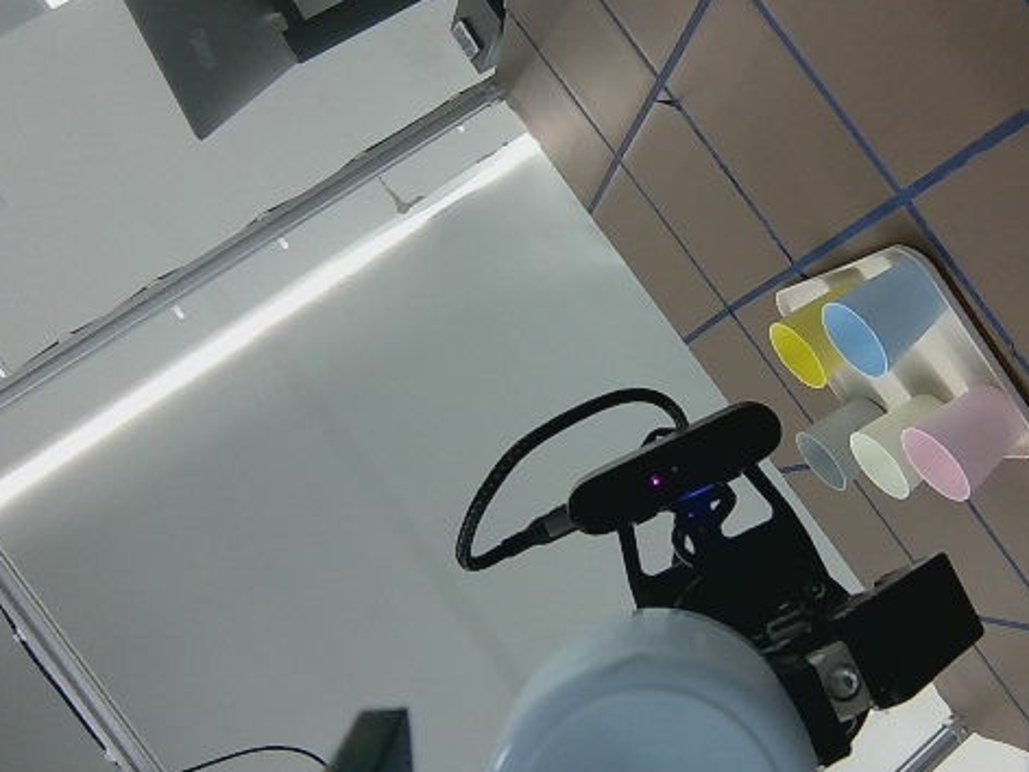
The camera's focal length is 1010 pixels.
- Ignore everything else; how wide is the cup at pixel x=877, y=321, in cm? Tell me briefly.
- 6.6 cm wide.
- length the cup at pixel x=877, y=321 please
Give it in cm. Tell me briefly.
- close to 10.0 cm
